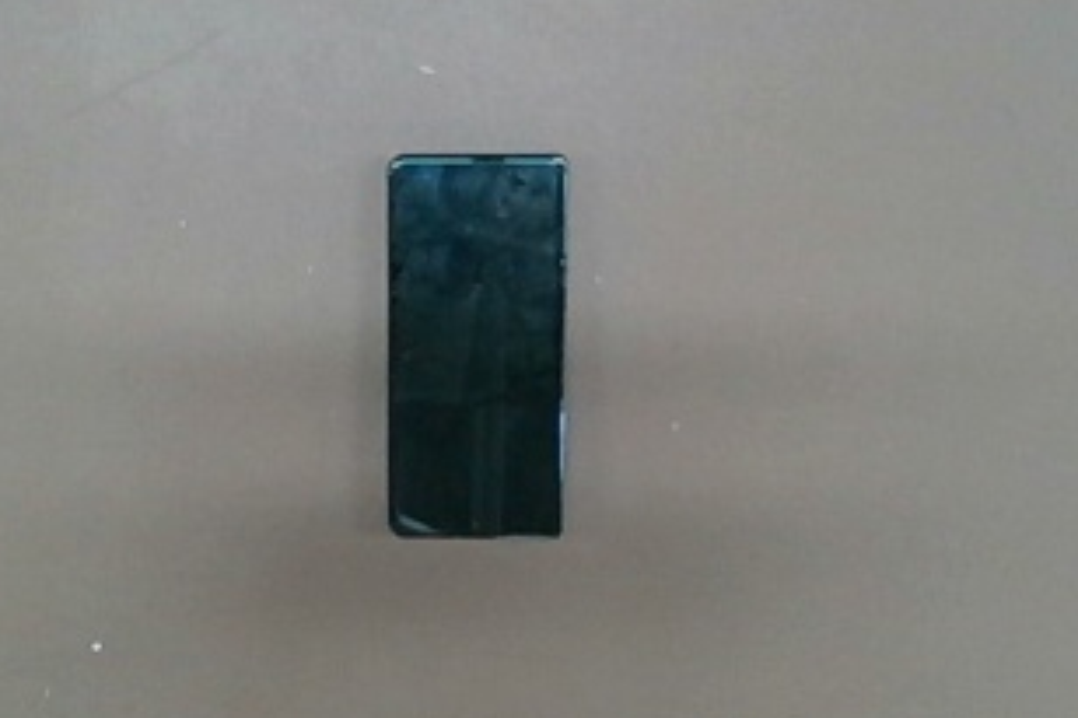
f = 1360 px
(1) The phone @ 477,225 length? (Unit: centimetres) Reply in plain English.
Solution: Approximately 15.4 cm.
(2) How far away from the viewer does the phone @ 477,225 sit? (Unit: centimetres) Reply in plain English.
Solution: The phone @ 477,225 sits about 54.1 cm away.
(3) What width must the gripper clear to close on the phone @ 477,225? (Unit: centimetres) Reply in plain English.
Solution: It's about 6.9 cm across.
